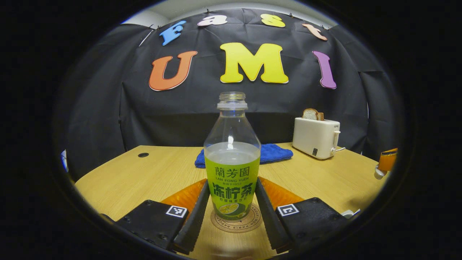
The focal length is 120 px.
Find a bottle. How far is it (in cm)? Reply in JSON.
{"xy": [232, 159], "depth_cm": 9.7}
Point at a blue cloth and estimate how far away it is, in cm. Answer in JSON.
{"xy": [269, 154], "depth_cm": 35.6}
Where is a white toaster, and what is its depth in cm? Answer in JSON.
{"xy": [316, 137], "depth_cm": 33.5}
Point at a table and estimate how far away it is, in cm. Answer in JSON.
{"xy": [144, 177], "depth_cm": 23.9}
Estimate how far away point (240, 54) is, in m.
0.47
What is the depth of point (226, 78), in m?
0.49
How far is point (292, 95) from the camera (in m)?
0.51
